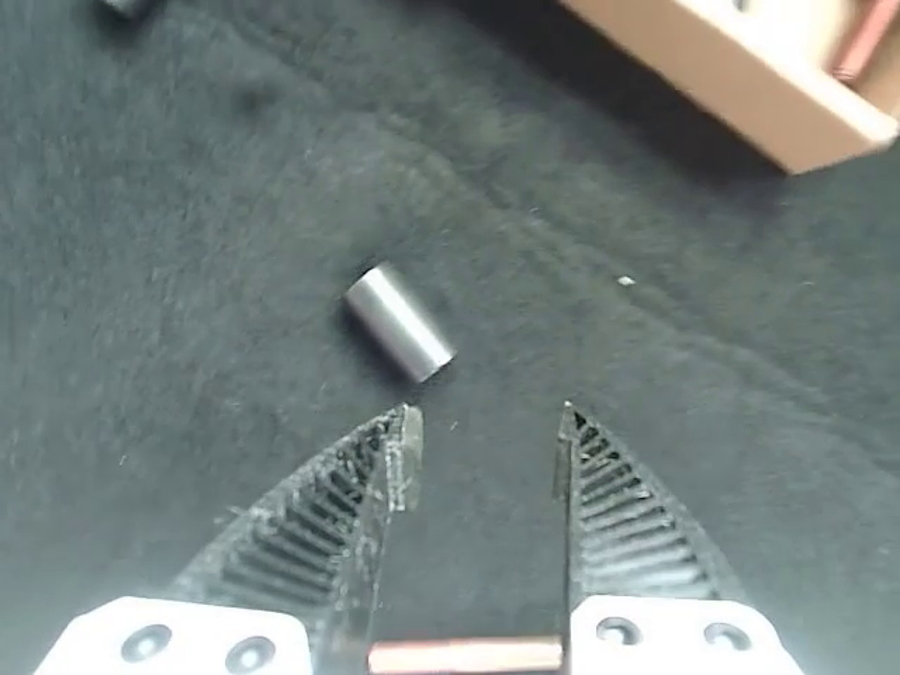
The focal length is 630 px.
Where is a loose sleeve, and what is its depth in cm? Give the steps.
Pixel: (400, 324)
Edges: (361, 277), (438, 370)
Apparent size = √((438 - 361)² + (370 - 277)²) = 121 px
Real size ≈ 3.6 cm
Distance = focal length · real size / apparent size = 630 · 3.6 / 121 = 18.7 cm
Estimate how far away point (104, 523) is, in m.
0.201
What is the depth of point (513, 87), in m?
0.198
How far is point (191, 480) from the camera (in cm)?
20.1
